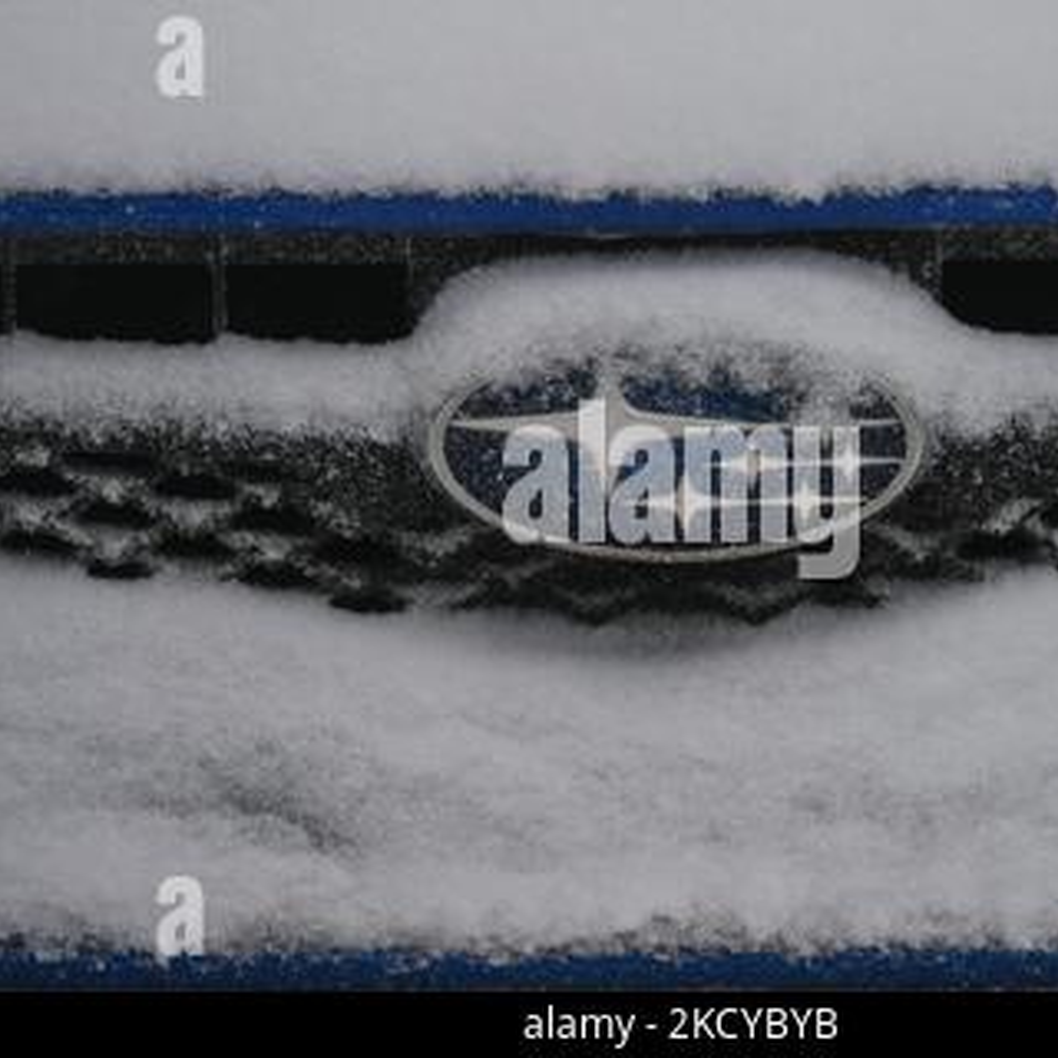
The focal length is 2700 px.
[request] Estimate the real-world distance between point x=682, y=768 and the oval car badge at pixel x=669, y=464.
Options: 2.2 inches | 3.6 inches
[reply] 3.6 inches
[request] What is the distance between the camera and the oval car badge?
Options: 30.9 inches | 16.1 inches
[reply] 30.9 inches
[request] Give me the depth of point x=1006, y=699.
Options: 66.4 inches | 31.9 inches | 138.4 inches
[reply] 31.9 inches
